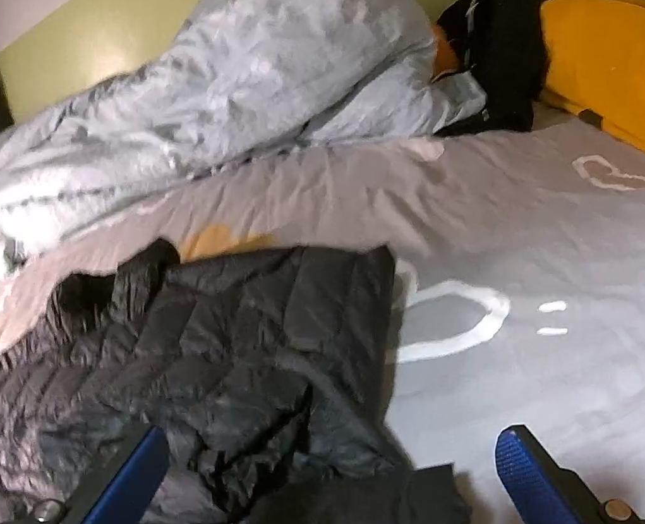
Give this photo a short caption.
Robot gripper over clothing on a bed
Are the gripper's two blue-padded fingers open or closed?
Wide open
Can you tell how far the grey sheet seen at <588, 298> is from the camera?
22.9 cm
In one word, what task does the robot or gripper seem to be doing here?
Folding
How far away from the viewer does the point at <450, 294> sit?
27.4 cm
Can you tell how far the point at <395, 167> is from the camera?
48.3 cm
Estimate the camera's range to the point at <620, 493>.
12.0 cm
